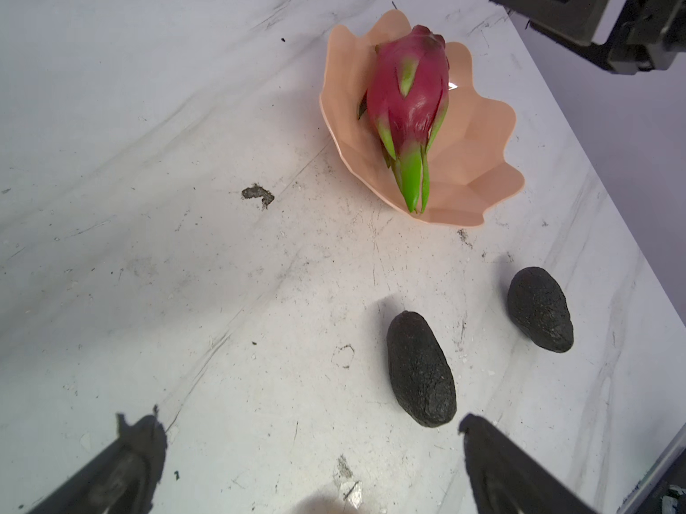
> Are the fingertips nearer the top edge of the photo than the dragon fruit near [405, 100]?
no
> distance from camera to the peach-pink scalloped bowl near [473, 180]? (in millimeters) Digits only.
357
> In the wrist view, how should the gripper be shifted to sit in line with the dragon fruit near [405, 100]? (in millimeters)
84 right / 88 up
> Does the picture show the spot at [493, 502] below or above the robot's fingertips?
below
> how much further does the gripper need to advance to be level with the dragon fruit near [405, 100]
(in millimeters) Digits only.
261
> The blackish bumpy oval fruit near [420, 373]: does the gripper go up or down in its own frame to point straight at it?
down
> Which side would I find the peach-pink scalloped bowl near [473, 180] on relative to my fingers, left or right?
right
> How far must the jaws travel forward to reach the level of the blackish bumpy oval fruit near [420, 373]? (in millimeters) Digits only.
124
